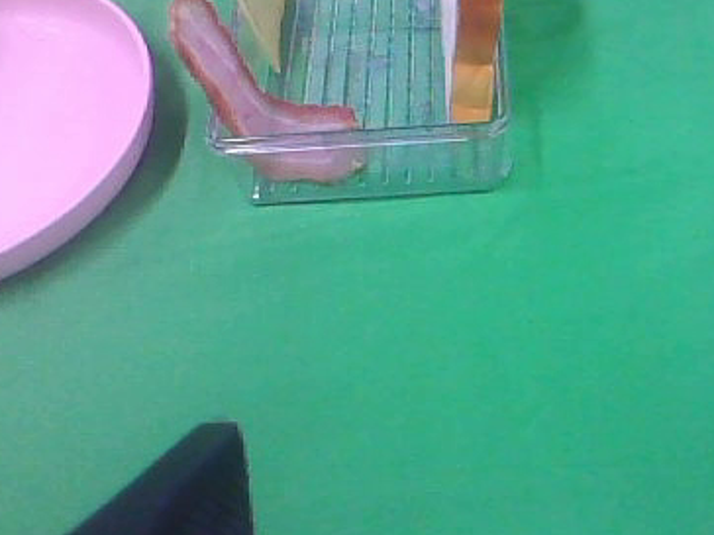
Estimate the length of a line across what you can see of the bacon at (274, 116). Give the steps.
Real span ≈ 9.9 cm
Edge pixels: (169, 33), (349, 175)
Apparent span = √((349 - 169)² + (175 - 33)²) = 229 px
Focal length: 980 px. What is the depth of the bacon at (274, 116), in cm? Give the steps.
Distance = focal length × real span / apparent span = 980 × 9.9 / 229 = 42.4 cm
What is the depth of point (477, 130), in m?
0.434
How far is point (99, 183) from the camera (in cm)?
43.9
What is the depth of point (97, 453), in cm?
38.8
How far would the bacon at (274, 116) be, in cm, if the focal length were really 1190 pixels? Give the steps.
Distance = focal length × real span / apparent span = 1190 × 9.9 / 229 = 51.4 cm
